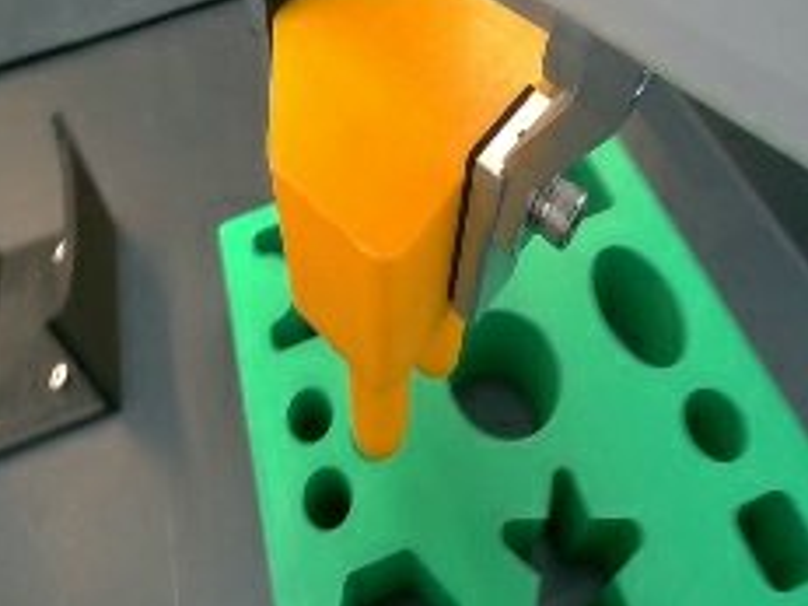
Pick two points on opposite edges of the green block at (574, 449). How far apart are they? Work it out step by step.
Real size ~ 23.3 cm
Opposite edges: (259, 500), (787, 415)
Size in the image = sqrt((787 - 259)**2 + (500 - 415)**2) = 535 px
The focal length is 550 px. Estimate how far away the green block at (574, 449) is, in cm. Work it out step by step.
Distance = focal length * real size / size in the image = 550 * 23.3 / 535 = 24.0 cm
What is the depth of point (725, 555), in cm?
21.5
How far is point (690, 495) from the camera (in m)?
0.226
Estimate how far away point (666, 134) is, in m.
0.379
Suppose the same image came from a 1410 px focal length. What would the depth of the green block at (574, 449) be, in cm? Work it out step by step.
Distance = focal length * real size / size in the image = 1410 * 23.3 / 535 = 61.4 cm
